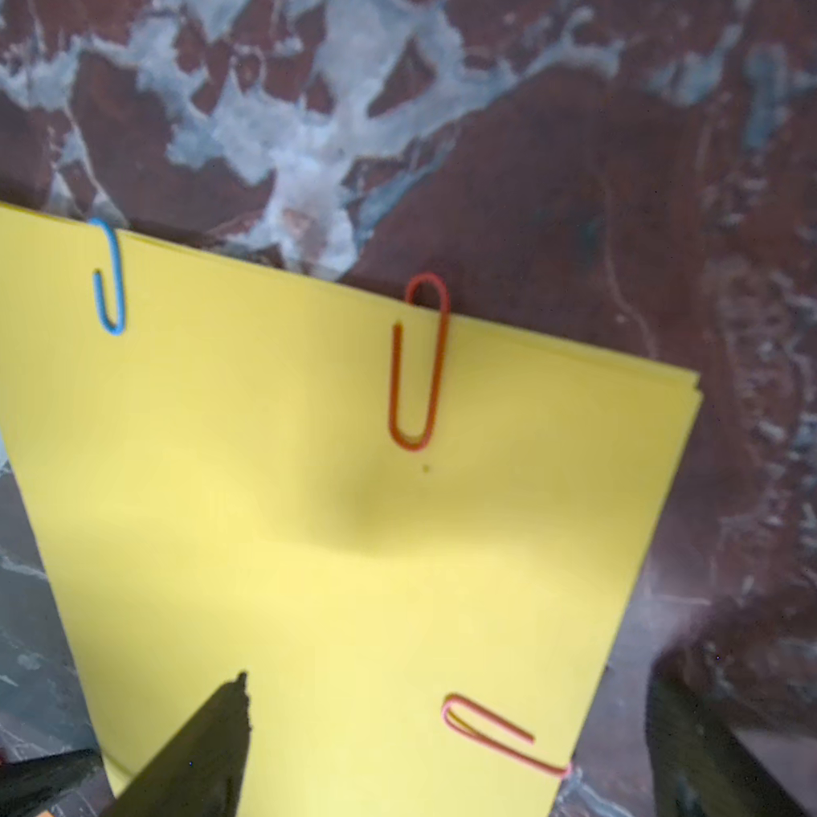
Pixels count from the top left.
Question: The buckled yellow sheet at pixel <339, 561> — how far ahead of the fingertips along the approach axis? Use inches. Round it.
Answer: 1 in.

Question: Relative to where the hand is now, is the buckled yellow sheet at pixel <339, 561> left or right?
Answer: Left.

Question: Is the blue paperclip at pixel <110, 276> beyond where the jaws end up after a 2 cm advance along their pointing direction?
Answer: Yep.

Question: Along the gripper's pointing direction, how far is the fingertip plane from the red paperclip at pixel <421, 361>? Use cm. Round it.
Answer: 2 cm.

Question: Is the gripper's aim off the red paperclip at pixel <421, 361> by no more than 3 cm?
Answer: Nope.

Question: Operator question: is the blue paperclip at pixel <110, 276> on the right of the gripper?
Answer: Nope.

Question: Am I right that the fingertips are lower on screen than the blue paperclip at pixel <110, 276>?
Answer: Yep.

